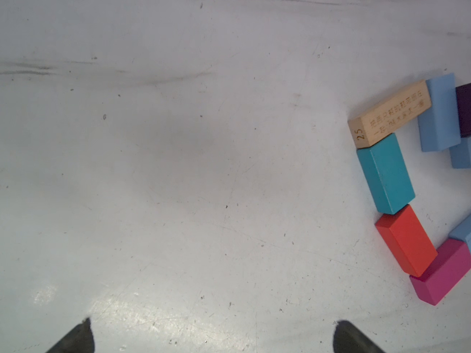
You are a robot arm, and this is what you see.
Input: Planning a pinch grasp on the pink brick located at (452, 263): how wide is it?
Output: About 3.1 cm across.
Input: What is the longest measurement of the teal brick located at (381, 161)?
Output: It's about 5.9 cm long.
Input: Measure longest side of the pink brick located at (452, 263).
Output: It's about 6.4 cm long.
Input: What's the straight distance from the pink brick located at (452, 263) over to the teal brick located at (381, 161)?
Output: My estimate is 12.7 cm.
